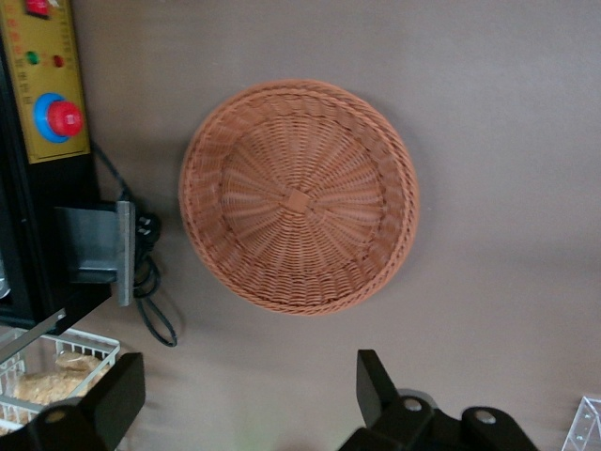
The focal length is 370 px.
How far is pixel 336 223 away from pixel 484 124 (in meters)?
0.212

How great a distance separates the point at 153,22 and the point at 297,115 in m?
0.216

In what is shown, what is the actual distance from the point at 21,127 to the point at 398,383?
0.604 meters

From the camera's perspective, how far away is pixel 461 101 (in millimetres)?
422

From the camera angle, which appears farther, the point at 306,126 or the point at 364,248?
the point at 364,248

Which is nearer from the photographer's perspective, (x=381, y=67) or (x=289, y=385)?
(x=381, y=67)

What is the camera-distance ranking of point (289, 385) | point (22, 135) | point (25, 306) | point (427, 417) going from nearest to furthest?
point (427, 417) → point (22, 135) → point (25, 306) → point (289, 385)

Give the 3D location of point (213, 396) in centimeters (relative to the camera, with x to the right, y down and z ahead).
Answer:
(-15.8, 29.5, 64.2)

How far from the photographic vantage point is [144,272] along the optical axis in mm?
572

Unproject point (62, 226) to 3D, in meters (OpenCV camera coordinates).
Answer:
(-0.315, -0.005, 0.474)

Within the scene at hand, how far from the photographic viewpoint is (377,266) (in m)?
0.460

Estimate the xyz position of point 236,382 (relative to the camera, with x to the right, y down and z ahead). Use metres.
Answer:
(-0.115, 0.261, 0.623)

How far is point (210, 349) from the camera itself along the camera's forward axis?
609mm

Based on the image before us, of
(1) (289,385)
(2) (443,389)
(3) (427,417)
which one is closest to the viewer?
(3) (427,417)

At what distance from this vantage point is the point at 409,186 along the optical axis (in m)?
0.411

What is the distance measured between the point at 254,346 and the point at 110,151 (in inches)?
14.43

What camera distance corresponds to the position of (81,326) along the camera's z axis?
0.638 meters

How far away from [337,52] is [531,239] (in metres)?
0.335

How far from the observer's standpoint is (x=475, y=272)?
19.16 inches

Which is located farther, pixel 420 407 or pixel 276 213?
pixel 276 213

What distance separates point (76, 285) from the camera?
19.97 inches

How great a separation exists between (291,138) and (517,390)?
0.489m

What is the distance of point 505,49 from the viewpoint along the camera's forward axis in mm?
398
